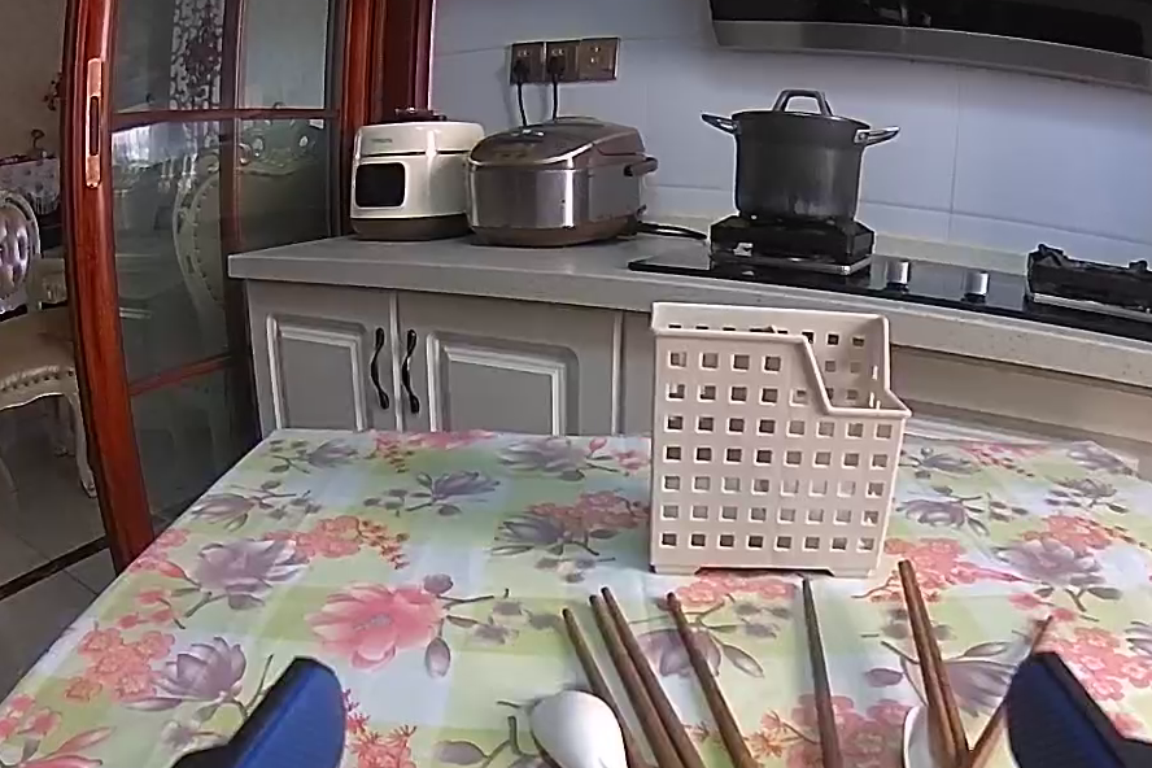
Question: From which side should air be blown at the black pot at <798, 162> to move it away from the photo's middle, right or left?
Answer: left

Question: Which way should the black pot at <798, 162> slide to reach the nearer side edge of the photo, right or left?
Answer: right

